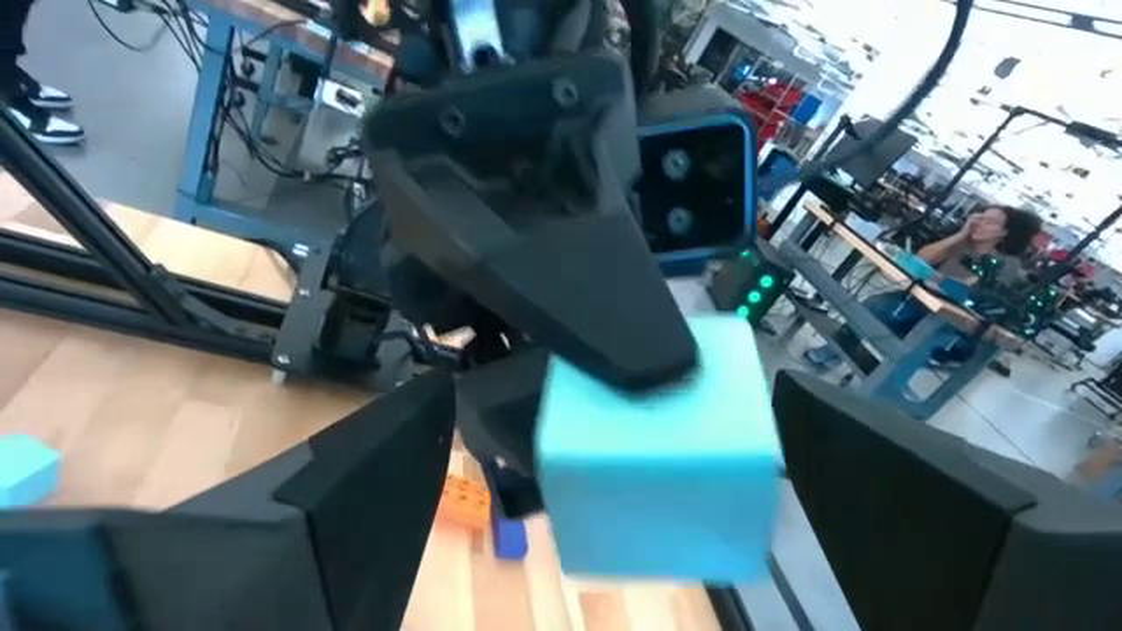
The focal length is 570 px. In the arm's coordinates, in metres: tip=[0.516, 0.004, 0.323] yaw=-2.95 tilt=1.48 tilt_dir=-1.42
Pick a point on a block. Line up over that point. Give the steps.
Block: at (660, 461)
Spot straight below the gripper: (613, 404)
Gap right in the picture ≈ 0.001 m
Gap up in the picture ≈ -0.024 m
Picture right, in the arm's axes = (cos(yaw), sin(yaw)) = (cos(-2.95), sin(-2.95)) = (-0.982, -0.190)
Picture up, in the arm's axes = (-sin(yaw), cos(yaw)) = (0.190, -0.982)
Move = gap right × picture right + gap up × picture up = 0.001 × (-0.982, -0.190) + (-0.024) × (0.190, -0.982) = (-0.006, 0.023) m
Goal = tip + move = (0.516, 0.004) + (-0.006, 0.023) = (0.510, 0.027) m
Distance to move = √((-0.006)² + 0.023²) = 0.024 m
Lined up before the move (within 0.02 m)? 0.024 ≥ 0.02, so no
